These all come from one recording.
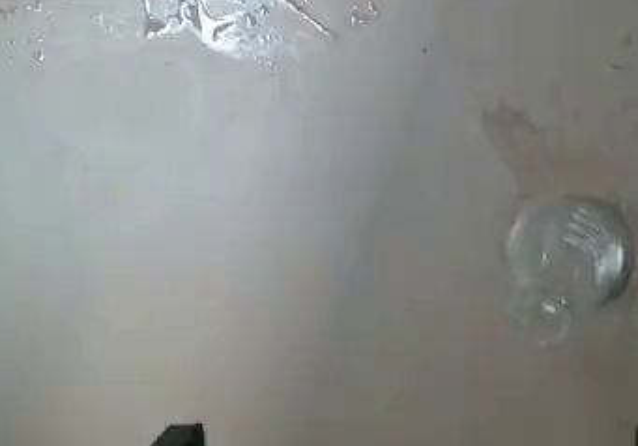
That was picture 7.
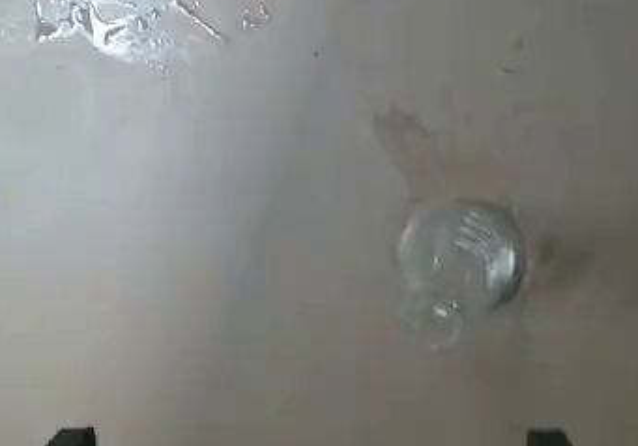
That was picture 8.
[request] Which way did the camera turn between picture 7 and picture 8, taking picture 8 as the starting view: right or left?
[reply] Left.
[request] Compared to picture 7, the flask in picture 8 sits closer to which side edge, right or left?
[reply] Left.
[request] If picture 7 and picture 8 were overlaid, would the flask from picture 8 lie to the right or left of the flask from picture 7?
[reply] Left.
